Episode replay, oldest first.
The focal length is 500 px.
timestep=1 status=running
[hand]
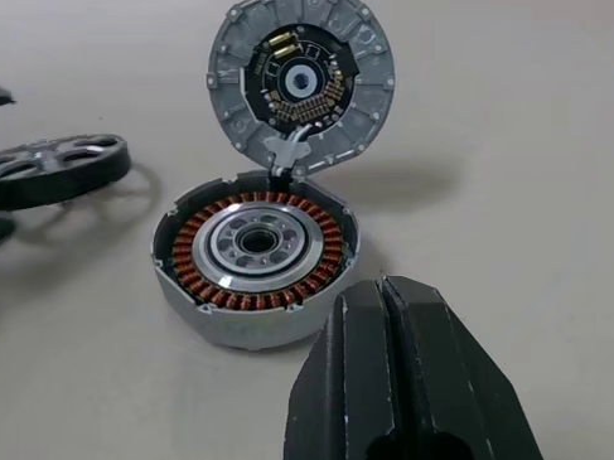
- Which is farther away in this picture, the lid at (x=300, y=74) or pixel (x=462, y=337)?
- The lid at (x=300, y=74)
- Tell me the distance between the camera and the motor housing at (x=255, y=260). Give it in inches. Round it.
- 9 inches
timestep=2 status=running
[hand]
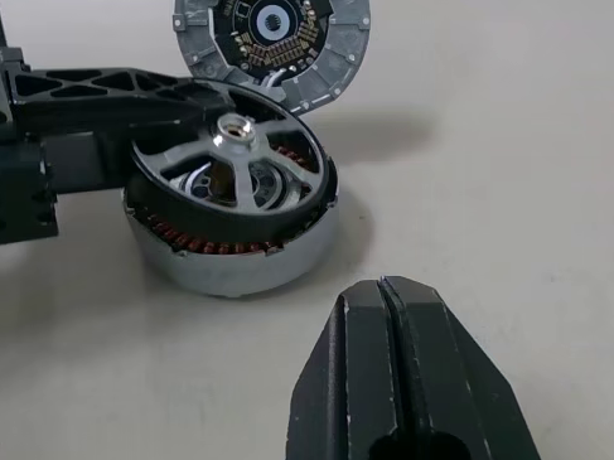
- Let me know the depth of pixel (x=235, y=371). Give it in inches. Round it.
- 7 inches
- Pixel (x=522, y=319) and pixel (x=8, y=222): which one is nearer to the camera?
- Pixel (x=8, y=222)
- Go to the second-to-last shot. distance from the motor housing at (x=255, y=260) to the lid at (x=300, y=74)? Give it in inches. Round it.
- 4 inches
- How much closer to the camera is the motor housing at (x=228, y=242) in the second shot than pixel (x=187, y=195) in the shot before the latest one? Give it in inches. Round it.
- 2 inches
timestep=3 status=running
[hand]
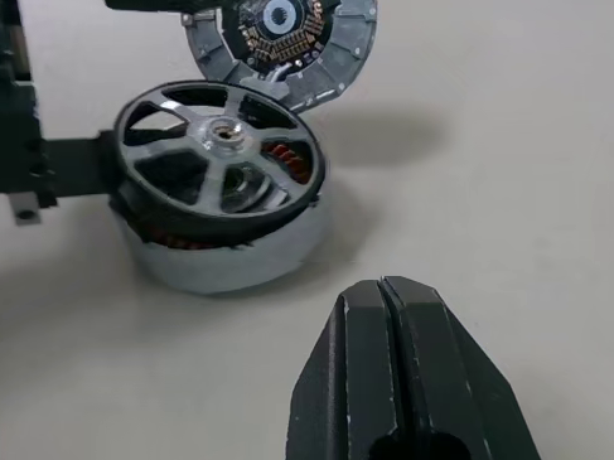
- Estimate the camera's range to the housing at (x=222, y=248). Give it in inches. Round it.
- 7 inches
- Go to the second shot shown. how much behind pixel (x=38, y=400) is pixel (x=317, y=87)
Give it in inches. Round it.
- 3 inches
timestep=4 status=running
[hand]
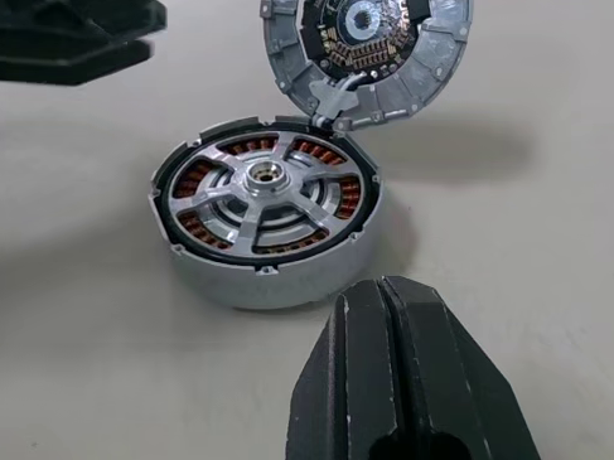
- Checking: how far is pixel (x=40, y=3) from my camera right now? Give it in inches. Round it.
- 6 inches
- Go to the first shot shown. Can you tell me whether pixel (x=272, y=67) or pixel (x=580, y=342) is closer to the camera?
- Pixel (x=580, y=342)
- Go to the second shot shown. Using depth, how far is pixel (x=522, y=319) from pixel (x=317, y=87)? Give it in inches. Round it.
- 5 inches
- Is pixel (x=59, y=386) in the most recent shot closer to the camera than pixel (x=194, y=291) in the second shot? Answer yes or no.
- Yes
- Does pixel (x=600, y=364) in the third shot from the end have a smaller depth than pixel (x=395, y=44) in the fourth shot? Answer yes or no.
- Yes
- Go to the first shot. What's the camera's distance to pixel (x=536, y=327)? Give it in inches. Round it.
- 8 inches
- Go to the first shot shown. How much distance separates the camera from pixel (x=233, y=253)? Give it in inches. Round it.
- 9 inches
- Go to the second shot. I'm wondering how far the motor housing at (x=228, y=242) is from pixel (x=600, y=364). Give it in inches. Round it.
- 6 inches
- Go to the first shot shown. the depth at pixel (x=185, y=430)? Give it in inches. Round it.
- 7 inches
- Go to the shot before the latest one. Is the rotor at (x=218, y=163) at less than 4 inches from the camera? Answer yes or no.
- No
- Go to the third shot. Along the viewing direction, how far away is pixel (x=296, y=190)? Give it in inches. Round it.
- 7 inches
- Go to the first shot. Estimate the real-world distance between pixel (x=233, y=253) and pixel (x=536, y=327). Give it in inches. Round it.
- 5 inches
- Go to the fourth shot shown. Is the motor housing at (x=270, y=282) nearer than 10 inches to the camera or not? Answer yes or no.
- Yes
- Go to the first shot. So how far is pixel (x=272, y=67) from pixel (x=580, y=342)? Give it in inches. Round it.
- 7 inches
